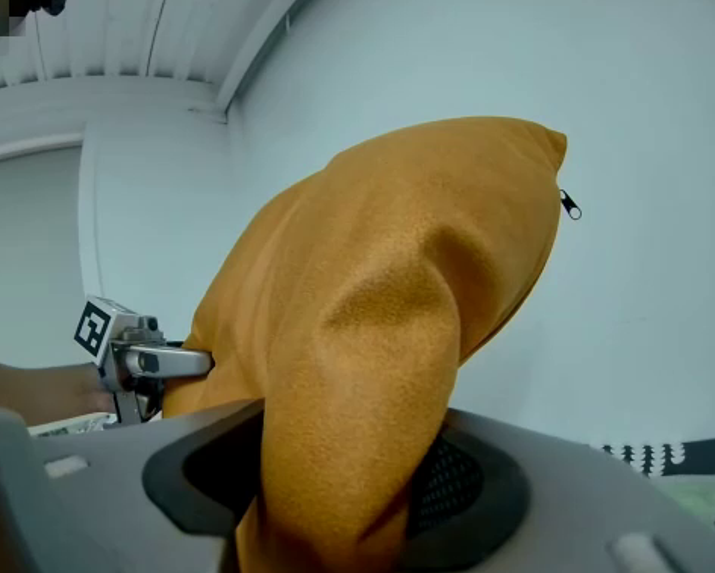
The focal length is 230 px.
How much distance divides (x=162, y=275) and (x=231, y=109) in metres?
1.324

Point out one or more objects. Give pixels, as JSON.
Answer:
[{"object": "pillow", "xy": [370, 363]}]

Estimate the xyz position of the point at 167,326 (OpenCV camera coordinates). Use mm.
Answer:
(-1111, 232, 1079)

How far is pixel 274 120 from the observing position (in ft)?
3.766

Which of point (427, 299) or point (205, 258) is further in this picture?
point (205, 258)

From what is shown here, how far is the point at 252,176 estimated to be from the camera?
4.406ft

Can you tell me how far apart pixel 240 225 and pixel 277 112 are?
76.4 centimetres

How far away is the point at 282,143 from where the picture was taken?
1.137 metres

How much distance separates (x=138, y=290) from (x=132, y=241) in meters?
0.294

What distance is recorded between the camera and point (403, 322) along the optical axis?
63 millimetres

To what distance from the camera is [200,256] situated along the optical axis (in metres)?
1.249

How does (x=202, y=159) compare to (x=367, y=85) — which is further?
(x=202, y=159)

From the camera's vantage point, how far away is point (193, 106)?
3.923 feet

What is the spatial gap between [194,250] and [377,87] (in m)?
1.328

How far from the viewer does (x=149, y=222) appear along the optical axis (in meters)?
1.044

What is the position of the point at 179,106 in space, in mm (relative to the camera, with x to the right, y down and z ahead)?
(-1259, -1335, 1139)

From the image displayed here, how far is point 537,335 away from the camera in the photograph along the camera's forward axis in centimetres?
59.9
